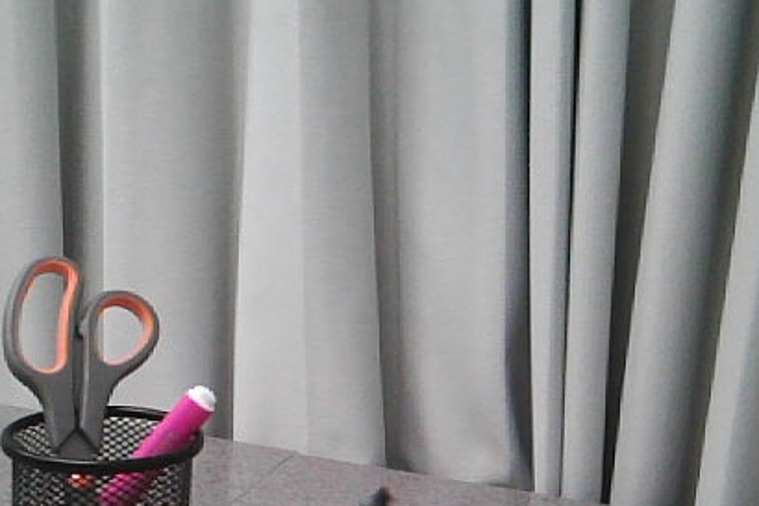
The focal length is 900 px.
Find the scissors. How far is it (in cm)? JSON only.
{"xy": [73, 390], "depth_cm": 44.5}
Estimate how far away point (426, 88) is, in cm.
69.5
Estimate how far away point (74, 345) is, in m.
0.46
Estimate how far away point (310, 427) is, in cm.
72.3
